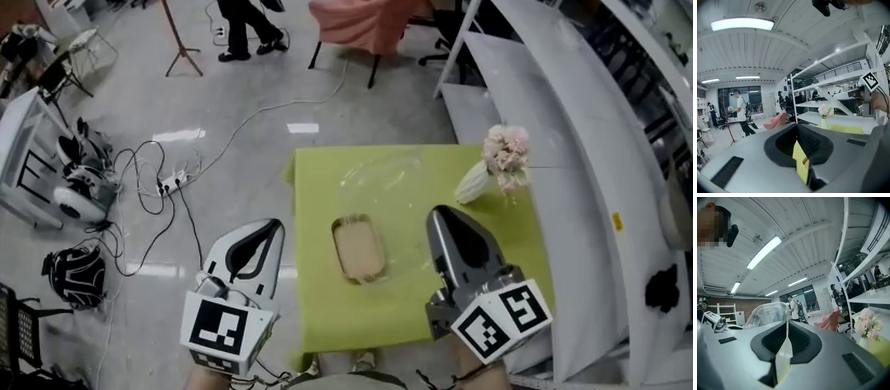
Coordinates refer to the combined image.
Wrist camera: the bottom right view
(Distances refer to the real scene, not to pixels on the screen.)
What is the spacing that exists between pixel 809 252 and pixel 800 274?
1.30 m

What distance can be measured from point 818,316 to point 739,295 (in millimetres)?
6034

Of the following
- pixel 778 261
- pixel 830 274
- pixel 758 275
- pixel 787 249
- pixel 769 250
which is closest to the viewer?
pixel 769 250

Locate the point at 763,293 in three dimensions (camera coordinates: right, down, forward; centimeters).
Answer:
(-237.4, 1.7, 416.8)

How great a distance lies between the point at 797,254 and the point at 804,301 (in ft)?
12.30

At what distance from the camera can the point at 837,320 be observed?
1.26 m

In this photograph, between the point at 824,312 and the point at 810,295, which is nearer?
the point at 824,312

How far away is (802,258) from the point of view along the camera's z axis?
6.971ft

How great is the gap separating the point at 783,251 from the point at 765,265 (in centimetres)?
87.2

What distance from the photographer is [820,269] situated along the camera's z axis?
3.41m

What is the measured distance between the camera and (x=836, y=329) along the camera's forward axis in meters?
1.23

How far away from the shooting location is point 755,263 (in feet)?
4.03

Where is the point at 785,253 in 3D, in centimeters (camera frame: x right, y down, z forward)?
(-25.9, -135.6, 167.8)

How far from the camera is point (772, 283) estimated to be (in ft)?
11.66

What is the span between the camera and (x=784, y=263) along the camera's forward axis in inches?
85.53

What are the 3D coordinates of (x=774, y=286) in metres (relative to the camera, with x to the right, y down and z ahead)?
(-1.288, -0.452, 3.724)

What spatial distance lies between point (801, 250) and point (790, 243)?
0.54 metres

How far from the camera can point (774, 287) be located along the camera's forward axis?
372.2 cm

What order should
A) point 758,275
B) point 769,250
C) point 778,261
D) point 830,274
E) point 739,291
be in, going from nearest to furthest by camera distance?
point 769,250
point 778,261
point 758,275
point 739,291
point 830,274

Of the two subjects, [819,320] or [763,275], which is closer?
[763,275]

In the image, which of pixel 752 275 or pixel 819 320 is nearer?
pixel 752 275

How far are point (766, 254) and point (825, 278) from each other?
4.42m

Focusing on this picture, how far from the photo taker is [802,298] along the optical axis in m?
4.99
